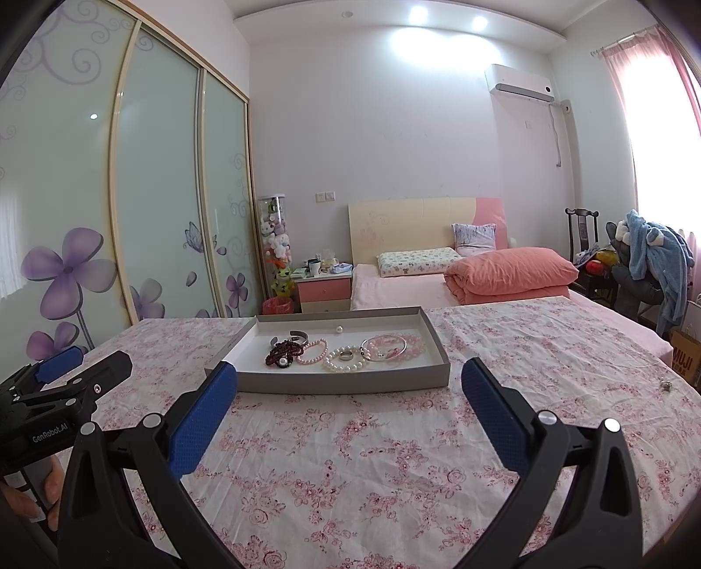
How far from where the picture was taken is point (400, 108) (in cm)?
208.6

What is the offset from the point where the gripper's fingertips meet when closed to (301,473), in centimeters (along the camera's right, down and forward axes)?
(-4.5, 13.4, 6.8)

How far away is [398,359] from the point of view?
37.9cm

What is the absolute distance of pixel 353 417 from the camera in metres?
0.271

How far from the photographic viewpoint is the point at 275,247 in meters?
2.250

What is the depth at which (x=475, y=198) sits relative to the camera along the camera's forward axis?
220.1 cm

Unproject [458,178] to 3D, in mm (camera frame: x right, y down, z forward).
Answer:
(1006, -977, 2229)

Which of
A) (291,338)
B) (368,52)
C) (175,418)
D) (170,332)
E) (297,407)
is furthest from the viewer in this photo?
(368,52)

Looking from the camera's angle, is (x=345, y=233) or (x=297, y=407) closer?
(x=297, y=407)

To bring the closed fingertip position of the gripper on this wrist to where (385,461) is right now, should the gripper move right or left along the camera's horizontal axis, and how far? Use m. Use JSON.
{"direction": "right", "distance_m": 0.031}

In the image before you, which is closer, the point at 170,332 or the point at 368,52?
the point at 170,332

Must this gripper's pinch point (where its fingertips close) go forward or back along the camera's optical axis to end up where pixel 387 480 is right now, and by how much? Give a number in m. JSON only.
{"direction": "forward", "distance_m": 0.054}

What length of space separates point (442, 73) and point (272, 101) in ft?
5.553

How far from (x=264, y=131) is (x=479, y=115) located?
2083 millimetres

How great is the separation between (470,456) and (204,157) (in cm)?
195.6

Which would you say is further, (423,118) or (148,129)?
(423,118)

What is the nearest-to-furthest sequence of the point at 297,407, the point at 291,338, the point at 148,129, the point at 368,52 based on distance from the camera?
the point at 297,407 < the point at 291,338 < the point at 148,129 < the point at 368,52

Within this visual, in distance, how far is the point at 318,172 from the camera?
7.494ft

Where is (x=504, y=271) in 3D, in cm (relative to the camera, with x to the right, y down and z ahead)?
(75.6, -6.2, 116.9)

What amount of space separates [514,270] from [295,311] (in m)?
1.748

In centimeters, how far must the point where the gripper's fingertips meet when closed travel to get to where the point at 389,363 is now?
26.1

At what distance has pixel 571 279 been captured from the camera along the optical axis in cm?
107.5

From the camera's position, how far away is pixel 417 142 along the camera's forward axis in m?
2.168

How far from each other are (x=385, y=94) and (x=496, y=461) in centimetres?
269.8

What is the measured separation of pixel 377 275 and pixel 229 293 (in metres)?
1.109

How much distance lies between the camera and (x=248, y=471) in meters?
0.196

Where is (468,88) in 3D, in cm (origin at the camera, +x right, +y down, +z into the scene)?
(117.4, -194.2, 196.9)
